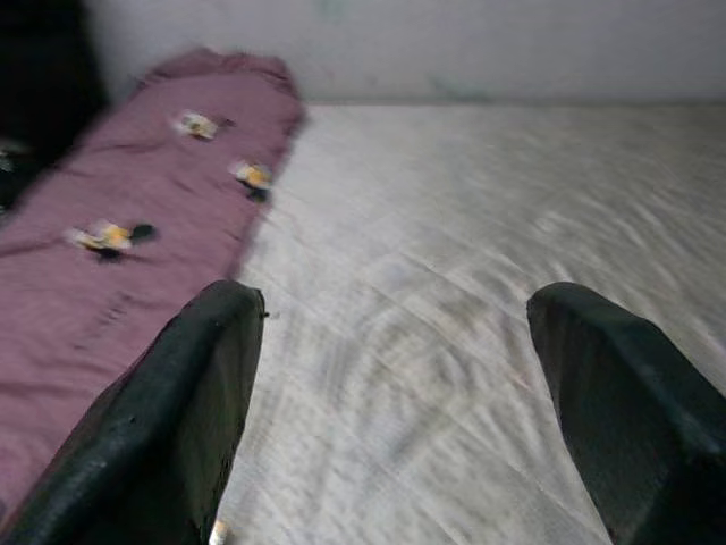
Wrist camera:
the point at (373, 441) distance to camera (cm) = 48.5
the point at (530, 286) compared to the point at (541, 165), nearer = point at (530, 286)
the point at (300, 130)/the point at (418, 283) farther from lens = point at (300, 130)
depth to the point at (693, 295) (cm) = 65.0
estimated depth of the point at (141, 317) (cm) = 60.9
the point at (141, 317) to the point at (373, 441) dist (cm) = 34.6
